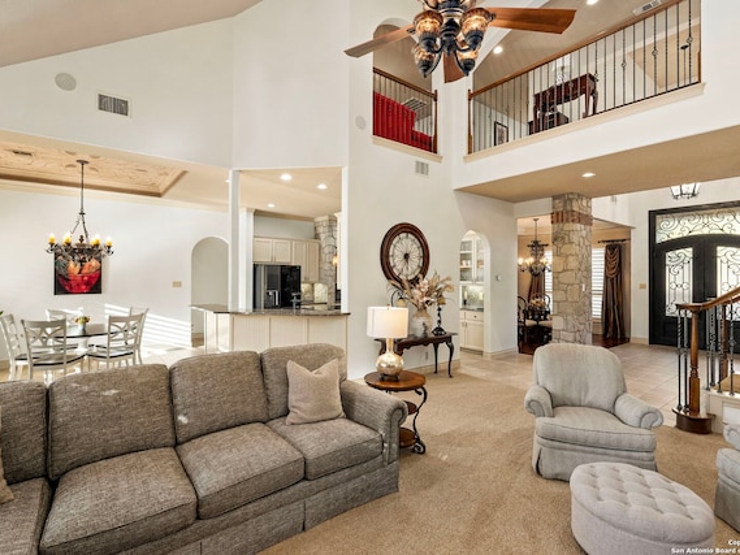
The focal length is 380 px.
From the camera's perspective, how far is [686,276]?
7.72 meters

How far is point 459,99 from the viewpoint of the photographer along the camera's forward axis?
594cm

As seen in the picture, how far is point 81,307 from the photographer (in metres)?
6.36

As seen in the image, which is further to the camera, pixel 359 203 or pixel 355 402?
pixel 359 203

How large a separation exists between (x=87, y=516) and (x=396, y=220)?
4.42m

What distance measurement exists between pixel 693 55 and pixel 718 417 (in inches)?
279

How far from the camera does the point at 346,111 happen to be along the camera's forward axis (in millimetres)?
4724

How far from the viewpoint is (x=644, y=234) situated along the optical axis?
8.28m

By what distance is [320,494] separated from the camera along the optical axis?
2179mm

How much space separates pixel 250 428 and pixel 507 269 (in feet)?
18.9

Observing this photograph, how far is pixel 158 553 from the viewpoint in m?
1.67

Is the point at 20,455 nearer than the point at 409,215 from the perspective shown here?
Yes

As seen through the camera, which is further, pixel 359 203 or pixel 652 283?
pixel 652 283

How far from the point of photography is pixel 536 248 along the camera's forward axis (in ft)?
28.9

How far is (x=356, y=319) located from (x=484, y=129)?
466 centimetres

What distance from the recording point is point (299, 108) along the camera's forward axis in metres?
4.79

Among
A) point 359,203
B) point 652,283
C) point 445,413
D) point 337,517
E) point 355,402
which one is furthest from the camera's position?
point 652,283

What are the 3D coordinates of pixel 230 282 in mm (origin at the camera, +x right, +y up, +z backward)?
(-1833, -68, -4957)

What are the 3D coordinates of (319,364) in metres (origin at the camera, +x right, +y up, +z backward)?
(-0.38, -0.66, -2.84)

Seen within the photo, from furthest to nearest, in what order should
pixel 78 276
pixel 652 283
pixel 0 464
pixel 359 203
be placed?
pixel 652 283 → pixel 78 276 → pixel 359 203 → pixel 0 464

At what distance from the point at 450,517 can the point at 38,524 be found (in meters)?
2.00

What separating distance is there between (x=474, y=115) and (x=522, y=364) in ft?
13.9

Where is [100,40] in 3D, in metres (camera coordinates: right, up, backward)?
(-2.79, 2.46, -3.89)
